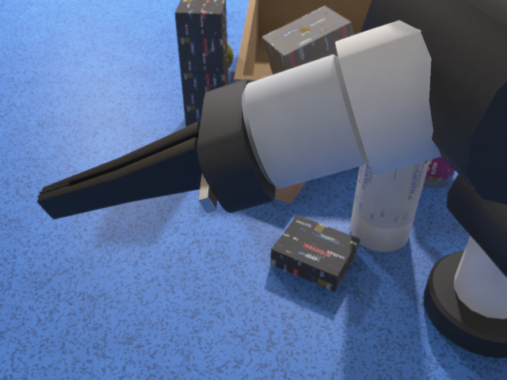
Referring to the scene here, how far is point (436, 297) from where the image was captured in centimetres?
57.3

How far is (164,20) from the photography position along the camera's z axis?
1.208 m

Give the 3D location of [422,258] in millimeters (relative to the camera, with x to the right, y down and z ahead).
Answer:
(209, 85, 661)

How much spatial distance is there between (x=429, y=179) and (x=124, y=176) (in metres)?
0.551

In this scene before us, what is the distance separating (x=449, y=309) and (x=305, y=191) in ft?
0.878

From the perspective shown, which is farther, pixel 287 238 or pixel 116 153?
pixel 116 153

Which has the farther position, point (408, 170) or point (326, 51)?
point (326, 51)

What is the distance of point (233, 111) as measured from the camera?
28.2 cm

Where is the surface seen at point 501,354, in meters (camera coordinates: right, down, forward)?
(0.254, 0.168, 0.547)

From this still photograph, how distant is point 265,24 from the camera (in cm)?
110.8

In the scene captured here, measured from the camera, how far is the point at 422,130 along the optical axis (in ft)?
0.817

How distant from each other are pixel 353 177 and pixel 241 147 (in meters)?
0.540

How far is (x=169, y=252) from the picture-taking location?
0.669m

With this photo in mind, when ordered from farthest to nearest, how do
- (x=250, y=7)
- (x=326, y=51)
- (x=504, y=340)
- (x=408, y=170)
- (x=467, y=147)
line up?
(x=250, y=7)
(x=326, y=51)
(x=408, y=170)
(x=504, y=340)
(x=467, y=147)

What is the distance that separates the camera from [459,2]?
234 mm

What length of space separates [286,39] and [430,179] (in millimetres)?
292

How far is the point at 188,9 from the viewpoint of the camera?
755 mm
